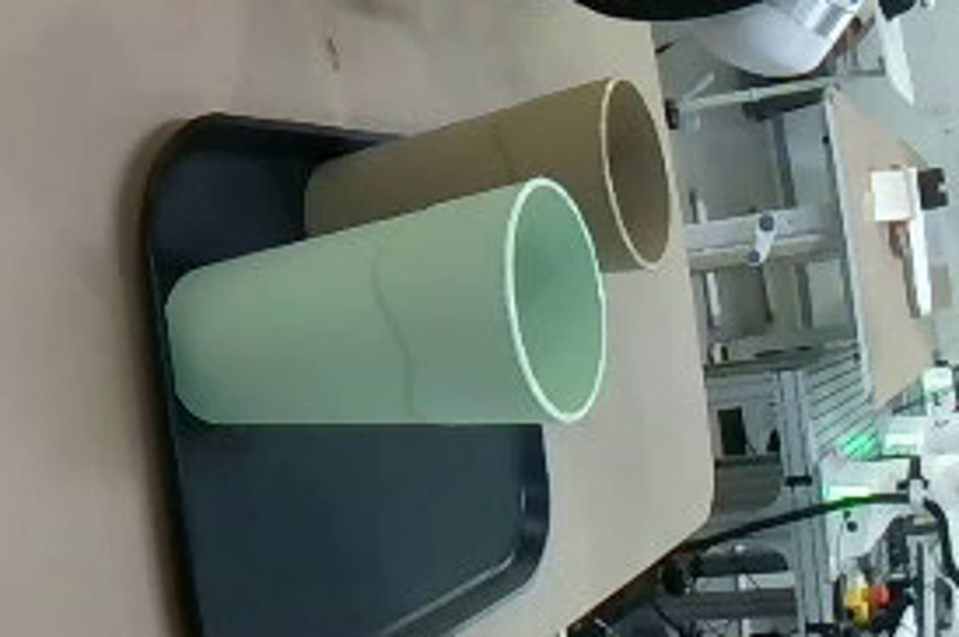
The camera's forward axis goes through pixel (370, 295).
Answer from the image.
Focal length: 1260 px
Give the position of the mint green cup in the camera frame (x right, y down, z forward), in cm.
2.9, 1.0, 42.0
